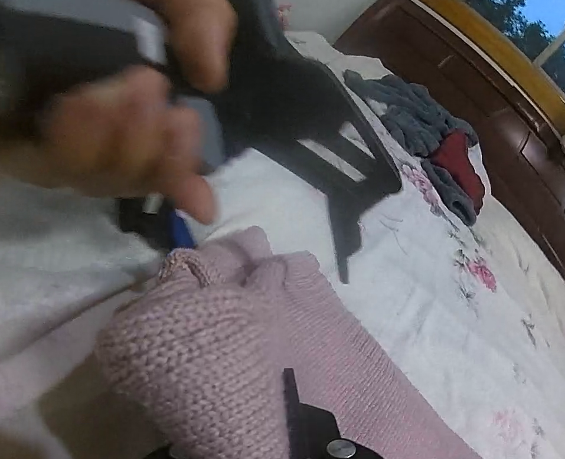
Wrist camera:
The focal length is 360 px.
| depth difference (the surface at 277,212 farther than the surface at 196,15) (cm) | 24.3 |
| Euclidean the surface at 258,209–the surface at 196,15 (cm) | 23.2 |
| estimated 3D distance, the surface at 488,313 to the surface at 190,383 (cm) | 64.1 |
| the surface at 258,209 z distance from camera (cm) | 32.5 |
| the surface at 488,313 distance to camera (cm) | 56.4 |
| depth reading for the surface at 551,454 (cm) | 35.1 |
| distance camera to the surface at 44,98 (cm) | 6.8 |
